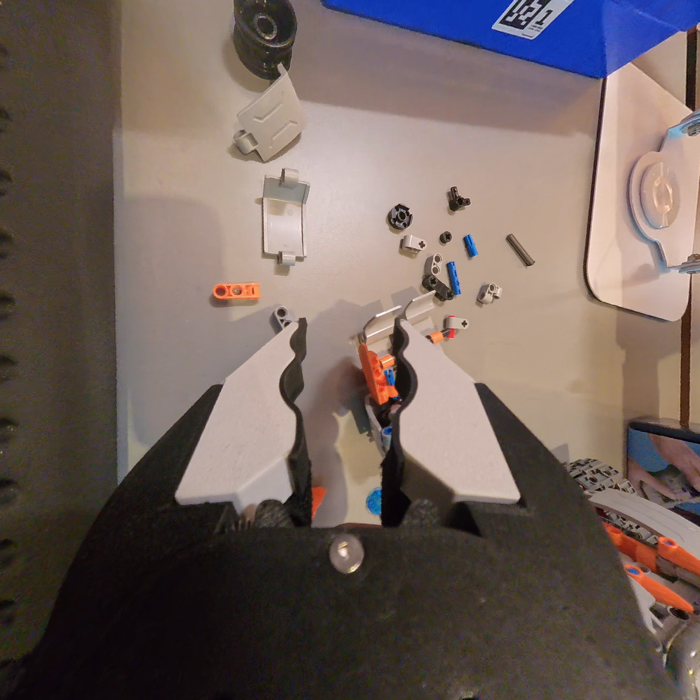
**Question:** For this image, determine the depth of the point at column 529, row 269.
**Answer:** Around 241 mm.

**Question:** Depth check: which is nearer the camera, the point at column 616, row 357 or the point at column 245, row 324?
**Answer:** It looks like the point at column 245, row 324 is nearer.

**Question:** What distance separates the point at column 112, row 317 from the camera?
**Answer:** It's 132 mm away.

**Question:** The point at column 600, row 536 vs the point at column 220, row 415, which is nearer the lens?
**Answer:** Pretty sure it's the point at column 600, row 536.

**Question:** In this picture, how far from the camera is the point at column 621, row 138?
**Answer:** Somewhere near 274 mm.

